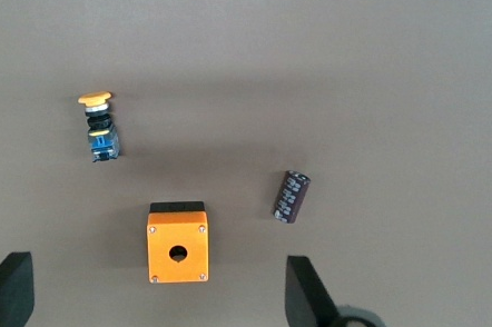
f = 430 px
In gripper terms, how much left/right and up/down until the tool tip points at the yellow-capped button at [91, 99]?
left by 10.4cm and up by 3.1cm
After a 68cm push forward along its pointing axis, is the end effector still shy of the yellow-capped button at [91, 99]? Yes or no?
no
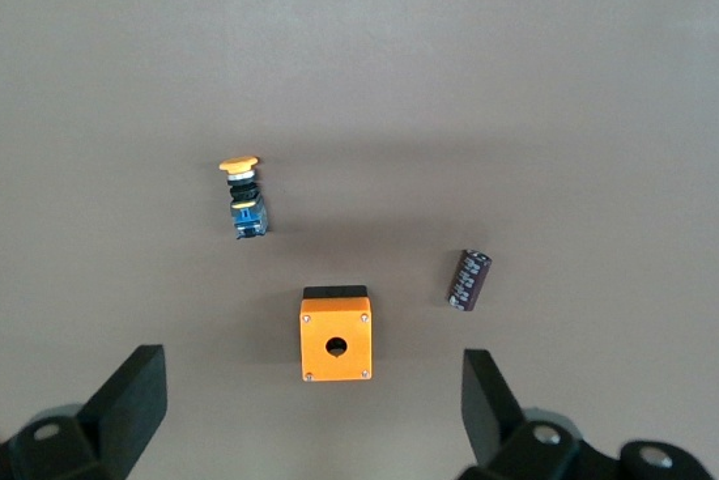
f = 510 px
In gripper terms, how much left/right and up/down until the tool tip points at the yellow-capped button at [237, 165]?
left by 10.1cm and up by 3.1cm
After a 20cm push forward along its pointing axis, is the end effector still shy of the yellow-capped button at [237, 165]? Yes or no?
yes
